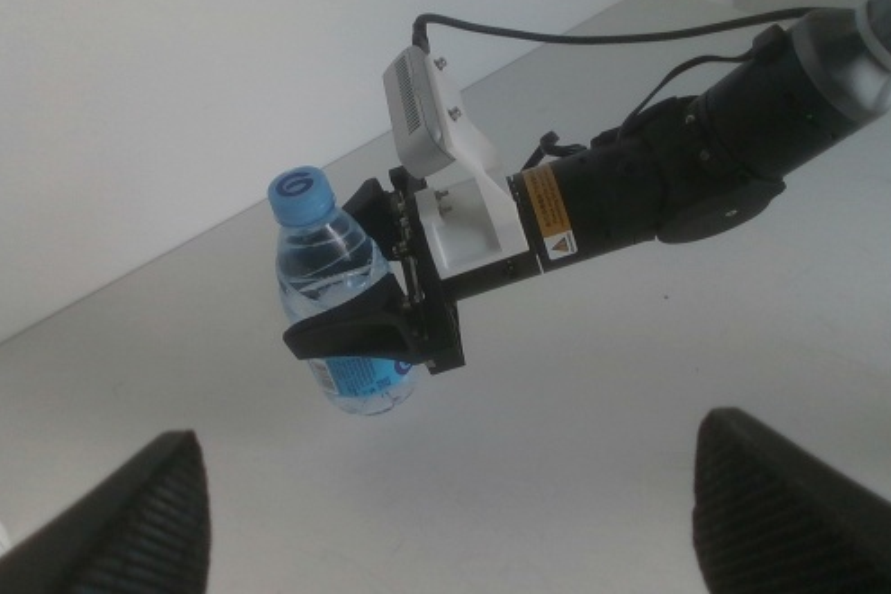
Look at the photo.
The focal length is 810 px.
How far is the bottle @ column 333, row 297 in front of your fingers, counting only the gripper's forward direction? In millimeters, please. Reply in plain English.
The forward offset of the bottle @ column 333, row 297 from the gripper's fingertips along the gripper's pointing direction is 285mm.
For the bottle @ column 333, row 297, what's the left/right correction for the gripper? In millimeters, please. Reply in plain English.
In the left-right direction, the bottle @ column 333, row 297 is displaced from the claw by 52mm to the left.
